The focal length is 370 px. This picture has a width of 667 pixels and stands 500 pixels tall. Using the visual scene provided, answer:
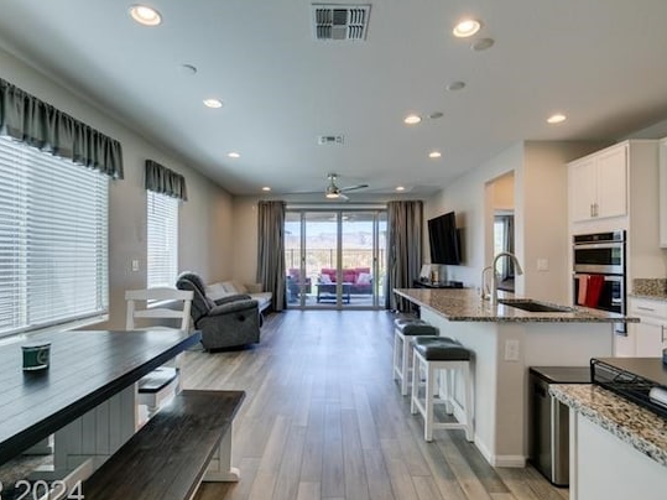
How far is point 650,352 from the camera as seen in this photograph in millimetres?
3430

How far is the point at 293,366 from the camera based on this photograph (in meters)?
4.28

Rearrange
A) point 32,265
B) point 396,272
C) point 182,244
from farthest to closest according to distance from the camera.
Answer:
1. point 396,272
2. point 182,244
3. point 32,265

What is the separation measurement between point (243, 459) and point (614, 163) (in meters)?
4.42

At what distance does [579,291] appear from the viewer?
4.29m

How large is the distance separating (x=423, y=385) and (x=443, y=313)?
1.62 meters

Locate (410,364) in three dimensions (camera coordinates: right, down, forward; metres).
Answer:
(0.78, 1.17, 3.74)

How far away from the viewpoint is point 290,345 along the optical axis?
527 cm

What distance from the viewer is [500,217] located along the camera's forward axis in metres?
8.14

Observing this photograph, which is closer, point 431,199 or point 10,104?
point 10,104

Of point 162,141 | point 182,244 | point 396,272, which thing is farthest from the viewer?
point 396,272

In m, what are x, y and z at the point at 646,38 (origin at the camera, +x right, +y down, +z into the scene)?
(2.04, -1.37, 2.40)

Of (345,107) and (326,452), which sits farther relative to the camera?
(345,107)

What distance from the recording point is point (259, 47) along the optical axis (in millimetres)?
2488

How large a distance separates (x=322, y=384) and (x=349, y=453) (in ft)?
4.31

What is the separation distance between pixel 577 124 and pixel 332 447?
4081 mm

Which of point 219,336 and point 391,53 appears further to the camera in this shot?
point 219,336

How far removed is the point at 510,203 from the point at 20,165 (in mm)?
6657

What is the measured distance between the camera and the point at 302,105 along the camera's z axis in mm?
3495

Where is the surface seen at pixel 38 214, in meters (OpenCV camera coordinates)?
(-2.38, -0.28, 2.94)

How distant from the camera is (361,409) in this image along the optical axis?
122 inches

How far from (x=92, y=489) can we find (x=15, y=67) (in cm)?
295

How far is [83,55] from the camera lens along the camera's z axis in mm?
2606
